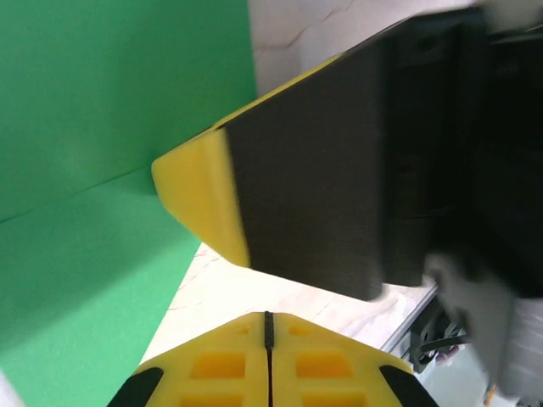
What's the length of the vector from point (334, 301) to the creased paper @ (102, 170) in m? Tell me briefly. Just about 0.153m.
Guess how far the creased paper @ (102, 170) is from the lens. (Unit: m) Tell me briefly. Approximately 0.094m.
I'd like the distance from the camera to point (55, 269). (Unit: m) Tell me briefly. About 0.093m.
